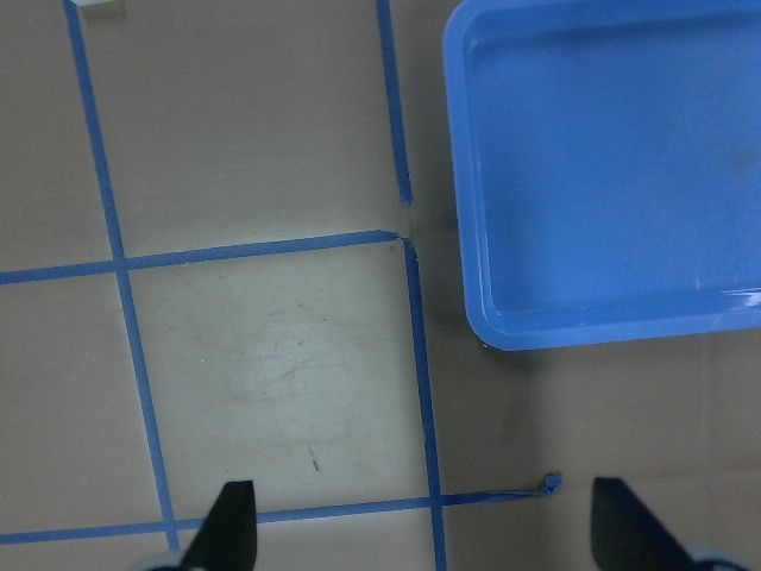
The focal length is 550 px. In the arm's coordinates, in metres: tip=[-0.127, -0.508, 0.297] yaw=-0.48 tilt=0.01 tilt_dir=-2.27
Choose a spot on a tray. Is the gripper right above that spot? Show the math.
Tray: pixel (607, 118)
Where the gripper would land: (402, 309)
Offset right in the image ~ 0.163 m
Offset up in the image ~ 0.152 m
Image right, in the arm's axes = (cos(yaw), sin(yaw)) = (cos(-0.48), sin(-0.48)) = (0.887, -0.462)
Image up, in the arm's axes = (-sin(yaw), cos(yaw)) = (0.462, 0.887)
Move = offset right * image right + offset up * image up = 0.163 * (0.887, -0.462) + 0.152 * (0.462, 0.887) = (0.215, 0.060) m
Goal = tip + move = (-0.127, -0.508) + (0.215, 0.060) = (0.088, -0.448) m
Length of the move = sqrt(0.215**2 + 0.060**2) = 0.223 m
Lined up (within 0.02 m)? 0.223 >= 0.02, so no
